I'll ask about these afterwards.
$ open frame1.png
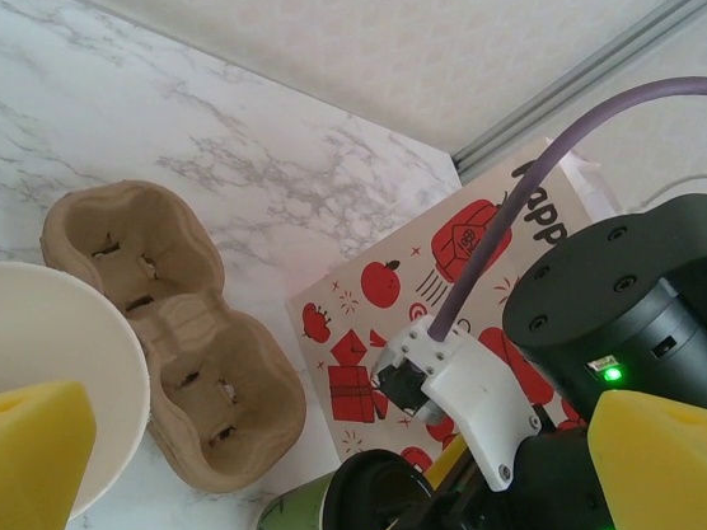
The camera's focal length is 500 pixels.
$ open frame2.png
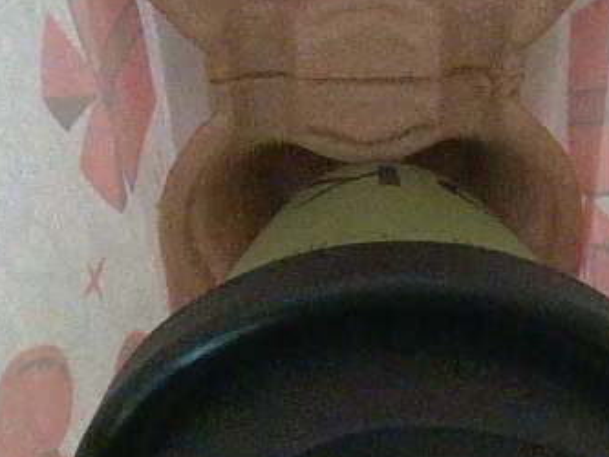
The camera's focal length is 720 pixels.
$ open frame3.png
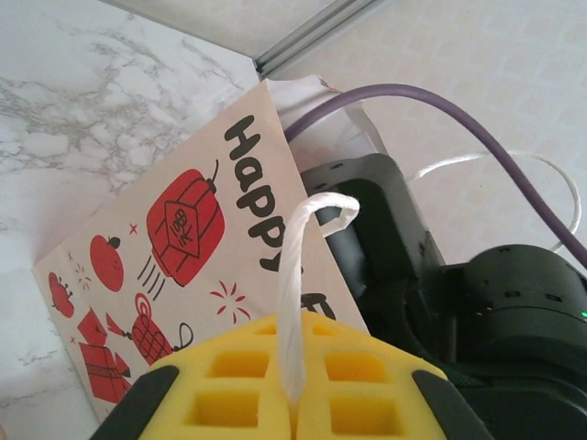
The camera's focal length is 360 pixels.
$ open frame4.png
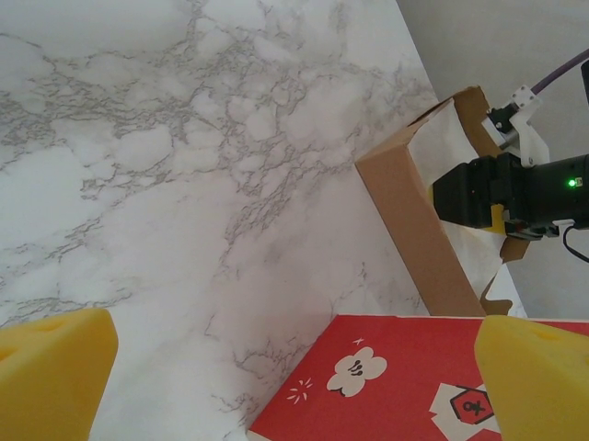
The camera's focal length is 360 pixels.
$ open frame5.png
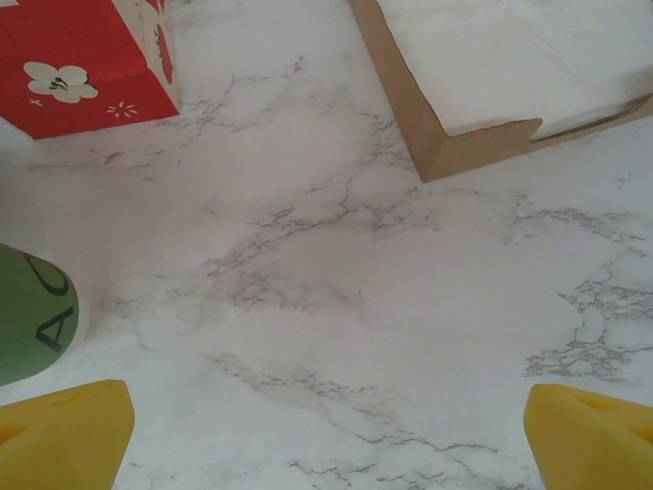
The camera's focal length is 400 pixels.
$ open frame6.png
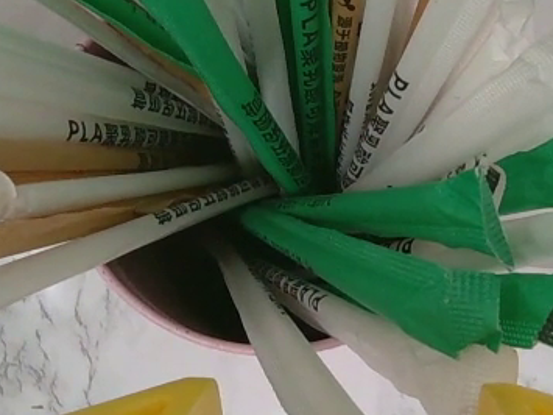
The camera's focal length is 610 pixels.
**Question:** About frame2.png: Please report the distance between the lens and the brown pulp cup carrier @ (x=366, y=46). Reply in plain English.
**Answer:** Around 165 millimeters.

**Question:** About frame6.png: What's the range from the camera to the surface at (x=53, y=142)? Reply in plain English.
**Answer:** The surface at (x=53, y=142) sits about 136 millimeters away.

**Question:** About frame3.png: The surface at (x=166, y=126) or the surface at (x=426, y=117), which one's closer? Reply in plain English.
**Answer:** I'd say the surface at (x=166, y=126).

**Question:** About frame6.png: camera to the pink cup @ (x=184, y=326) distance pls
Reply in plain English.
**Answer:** 147 millimeters.

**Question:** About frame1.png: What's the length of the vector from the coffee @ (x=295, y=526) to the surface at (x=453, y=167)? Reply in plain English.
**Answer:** Roughly 698 millimeters.

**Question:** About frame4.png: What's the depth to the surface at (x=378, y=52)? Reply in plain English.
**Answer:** Approximately 408 millimeters.

